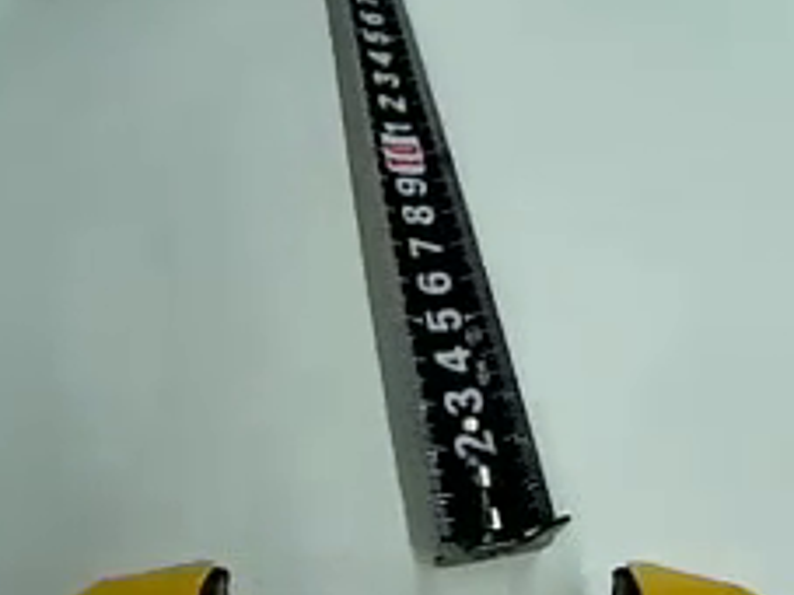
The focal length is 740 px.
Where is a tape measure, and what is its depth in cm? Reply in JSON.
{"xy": [449, 365], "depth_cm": 15.0}
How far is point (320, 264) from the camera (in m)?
0.18
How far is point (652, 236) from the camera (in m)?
0.19
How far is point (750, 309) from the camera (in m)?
0.17
